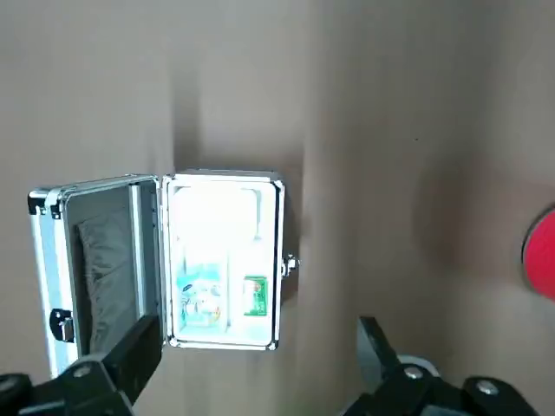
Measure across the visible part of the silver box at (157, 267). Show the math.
True size ≈ 28.2 cm
Edges: (40, 282), (283, 252)
Size in the image = √((283 - 40)² + (282 - 252)²) = 245 px
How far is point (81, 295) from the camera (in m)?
0.35
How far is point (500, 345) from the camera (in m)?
0.61
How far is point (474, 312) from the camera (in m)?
0.60
